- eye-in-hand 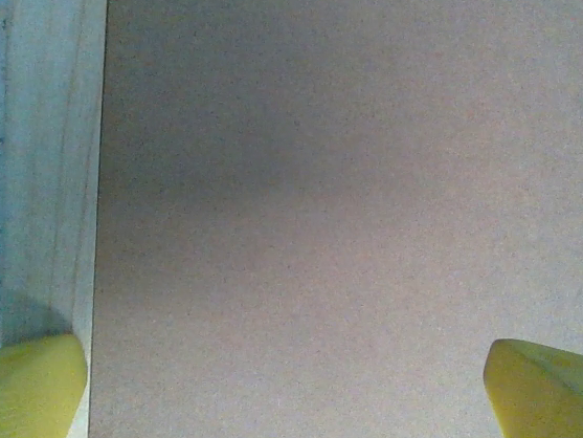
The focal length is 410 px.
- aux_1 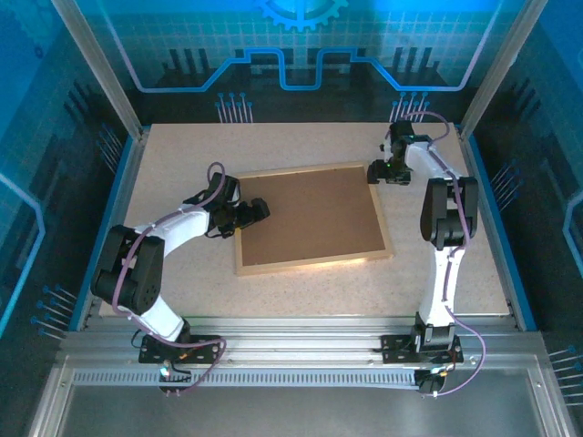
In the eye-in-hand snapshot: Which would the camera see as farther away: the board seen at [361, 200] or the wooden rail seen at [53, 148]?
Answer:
board
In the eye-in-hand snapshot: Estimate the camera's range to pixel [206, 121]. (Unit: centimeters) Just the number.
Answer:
12.5
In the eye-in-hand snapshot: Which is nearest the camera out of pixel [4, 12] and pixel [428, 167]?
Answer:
pixel [4, 12]
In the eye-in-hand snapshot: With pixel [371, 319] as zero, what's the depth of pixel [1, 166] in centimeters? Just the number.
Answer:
-4.8
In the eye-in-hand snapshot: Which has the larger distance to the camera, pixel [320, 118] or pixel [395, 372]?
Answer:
pixel [395, 372]
